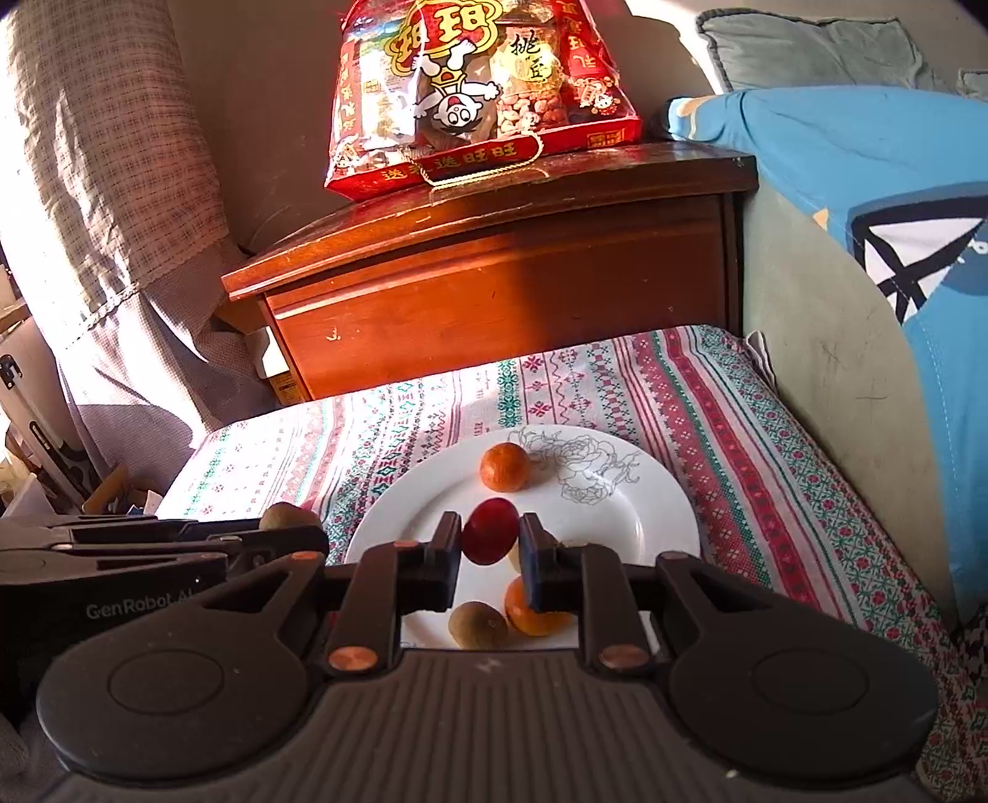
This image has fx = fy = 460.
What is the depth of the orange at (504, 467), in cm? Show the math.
True span ≈ 3.2 cm
Endpoints: (480, 467), (530, 467)
Span in pixels = 530 − 480 = 50 px
Depth = focal length × true span ÷ span in pixels = 460 × 3.2 ÷ 50 = 29.4 cm
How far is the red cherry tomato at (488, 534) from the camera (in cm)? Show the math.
True span ≈ 2.2 cm
Endpoints: (475, 562), (507, 499)
Span in pixels = √((507 − 475)² + (562 − 499)²) = 71 px
Depth = focal length × true span ÷ span in pixels = 460 × 2.2 ÷ 71 = 14.3 cm
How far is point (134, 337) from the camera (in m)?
0.49
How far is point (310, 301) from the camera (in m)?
0.41
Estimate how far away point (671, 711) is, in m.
0.04
